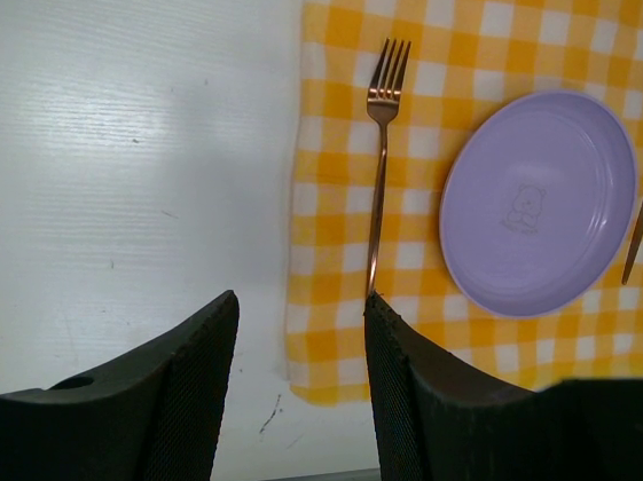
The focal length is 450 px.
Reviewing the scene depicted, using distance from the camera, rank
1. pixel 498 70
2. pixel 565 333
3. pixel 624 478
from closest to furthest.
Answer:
pixel 624 478 → pixel 498 70 → pixel 565 333

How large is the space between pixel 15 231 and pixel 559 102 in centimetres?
42.8

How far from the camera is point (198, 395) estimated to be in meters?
0.100

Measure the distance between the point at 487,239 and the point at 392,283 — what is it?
96mm

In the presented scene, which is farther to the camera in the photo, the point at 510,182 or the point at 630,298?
the point at 630,298

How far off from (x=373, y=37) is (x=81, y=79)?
0.671 ft

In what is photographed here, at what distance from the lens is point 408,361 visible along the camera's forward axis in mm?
88

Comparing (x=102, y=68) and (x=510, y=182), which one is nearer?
(x=102, y=68)

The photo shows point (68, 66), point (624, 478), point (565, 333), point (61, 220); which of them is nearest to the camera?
point (624, 478)

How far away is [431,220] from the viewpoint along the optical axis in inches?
15.14

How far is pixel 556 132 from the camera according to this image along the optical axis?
39.2 cm

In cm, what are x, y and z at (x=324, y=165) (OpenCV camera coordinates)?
(0.2, -5.7, 34.3)

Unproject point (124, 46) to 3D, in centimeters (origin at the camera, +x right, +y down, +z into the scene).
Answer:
(-13.1, -12.9, 29.8)

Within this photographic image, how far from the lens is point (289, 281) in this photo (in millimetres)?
360

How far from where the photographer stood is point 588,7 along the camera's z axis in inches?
14.85

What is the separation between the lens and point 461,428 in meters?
0.050

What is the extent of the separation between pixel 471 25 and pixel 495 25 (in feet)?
0.071

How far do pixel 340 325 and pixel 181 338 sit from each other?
28.7 cm

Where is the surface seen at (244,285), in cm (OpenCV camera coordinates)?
(-6.2, 3.6, 36.0)

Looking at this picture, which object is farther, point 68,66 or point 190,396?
point 68,66

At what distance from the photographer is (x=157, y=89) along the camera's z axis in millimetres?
309

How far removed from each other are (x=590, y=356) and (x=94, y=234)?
484mm

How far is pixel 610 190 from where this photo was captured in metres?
0.415
